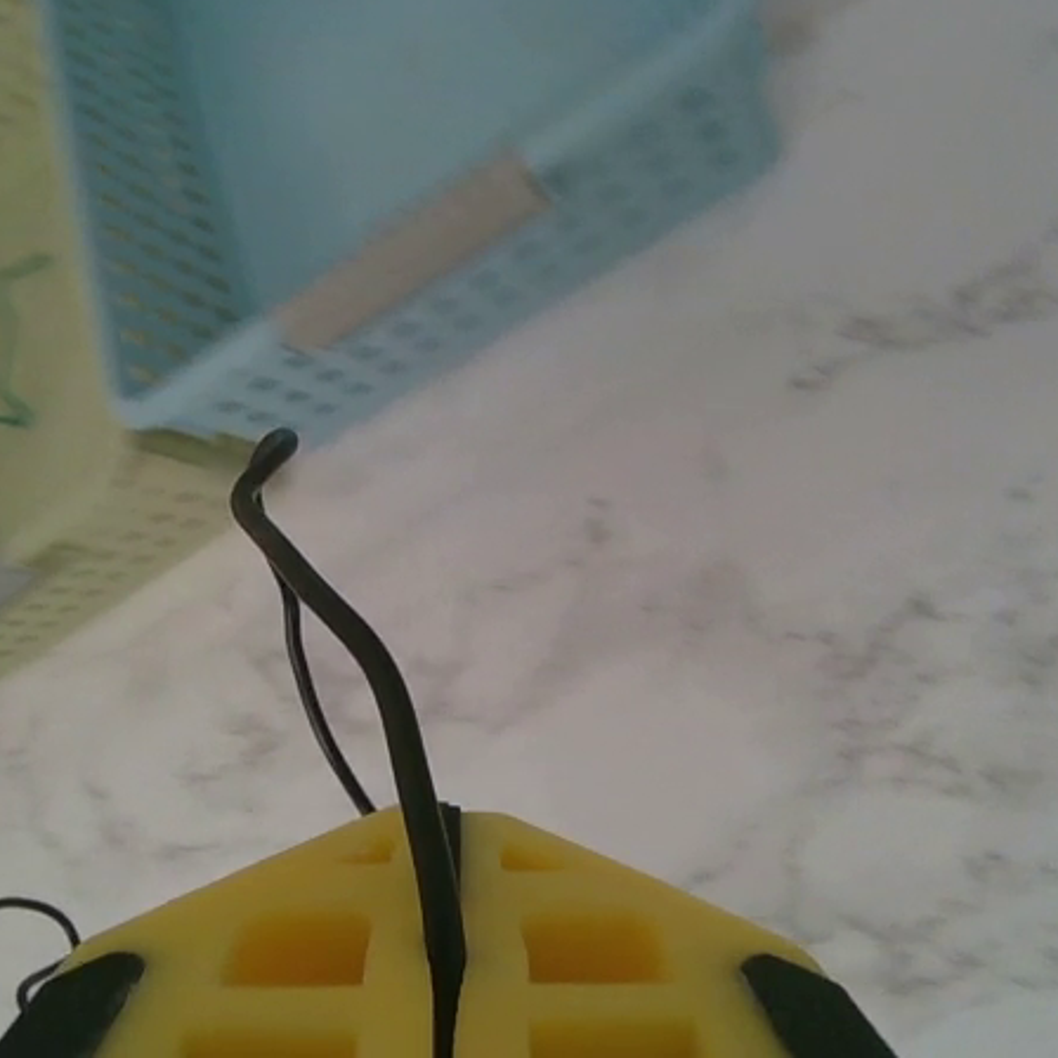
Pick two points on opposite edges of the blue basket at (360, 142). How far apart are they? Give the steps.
True size ≈ 22.0 cm
Edge pixels: (74, 183), (745, 183)
Size in the image = 745 - 74 = 671 px
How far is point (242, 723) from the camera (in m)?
0.34
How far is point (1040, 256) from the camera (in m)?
0.23
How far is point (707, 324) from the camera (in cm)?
27.8
